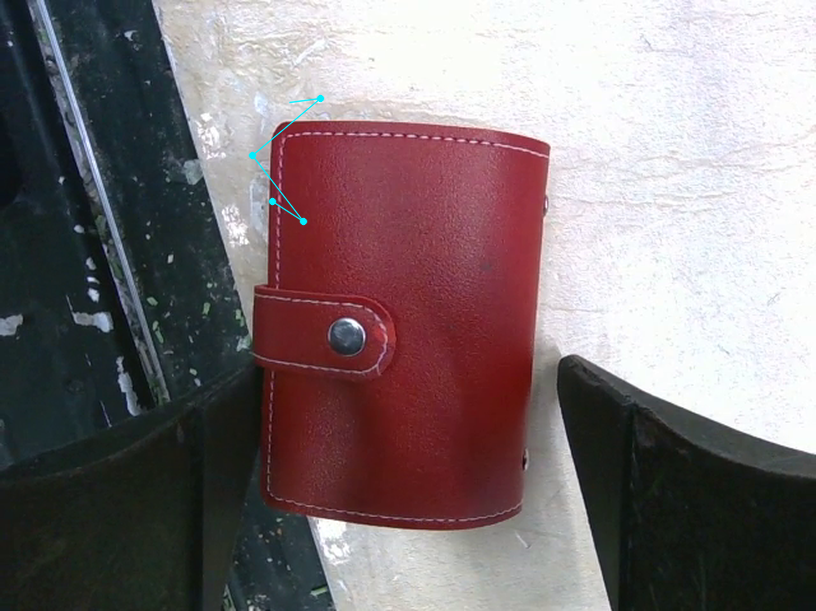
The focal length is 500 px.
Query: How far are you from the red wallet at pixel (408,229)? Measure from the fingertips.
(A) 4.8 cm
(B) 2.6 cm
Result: A
